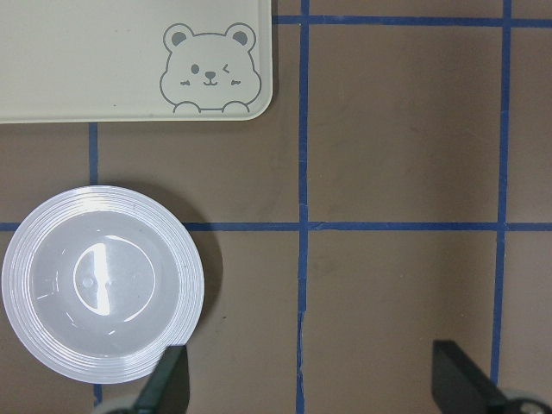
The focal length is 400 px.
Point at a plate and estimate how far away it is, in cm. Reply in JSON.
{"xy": [102, 271], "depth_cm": 46.7}
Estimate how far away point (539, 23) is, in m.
0.465
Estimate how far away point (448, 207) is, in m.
0.478
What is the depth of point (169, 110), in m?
0.461
